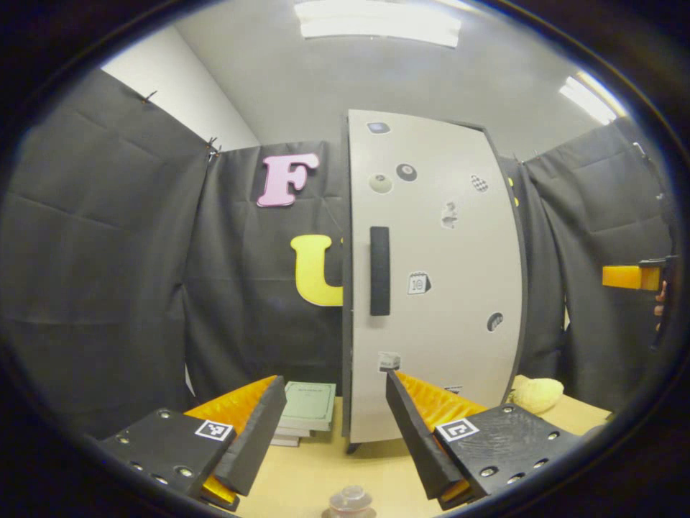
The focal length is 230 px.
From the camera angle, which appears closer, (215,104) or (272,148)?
(272,148)

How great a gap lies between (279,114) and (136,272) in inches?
104.51

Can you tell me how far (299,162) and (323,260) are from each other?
0.623 m

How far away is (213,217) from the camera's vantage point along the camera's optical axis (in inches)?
39.28

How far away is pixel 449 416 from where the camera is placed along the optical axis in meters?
0.081

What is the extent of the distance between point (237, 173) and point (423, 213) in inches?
42.60

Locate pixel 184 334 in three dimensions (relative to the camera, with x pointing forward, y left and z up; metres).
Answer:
(0.837, 0.757, -0.409)

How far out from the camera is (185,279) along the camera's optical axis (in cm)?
92.3

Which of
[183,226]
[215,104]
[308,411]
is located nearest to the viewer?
[308,411]

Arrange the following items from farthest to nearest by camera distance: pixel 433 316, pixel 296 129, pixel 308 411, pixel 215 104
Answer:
pixel 296 129 → pixel 215 104 → pixel 308 411 → pixel 433 316

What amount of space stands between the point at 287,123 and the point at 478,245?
2980 mm

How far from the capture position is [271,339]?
0.903 metres

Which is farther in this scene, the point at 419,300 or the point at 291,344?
the point at 291,344

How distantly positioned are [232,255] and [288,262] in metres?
0.277

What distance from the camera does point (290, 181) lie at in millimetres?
1077

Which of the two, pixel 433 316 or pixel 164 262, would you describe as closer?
pixel 433 316

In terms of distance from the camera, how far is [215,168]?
1.070m

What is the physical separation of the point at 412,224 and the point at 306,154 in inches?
38.05

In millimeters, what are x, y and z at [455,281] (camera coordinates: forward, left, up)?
(391, -206, -47)

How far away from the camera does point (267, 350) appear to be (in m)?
0.895

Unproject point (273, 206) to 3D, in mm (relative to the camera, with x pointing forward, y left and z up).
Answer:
(1040, 342, 290)

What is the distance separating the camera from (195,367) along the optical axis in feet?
2.787

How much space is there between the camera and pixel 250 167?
3.549 ft
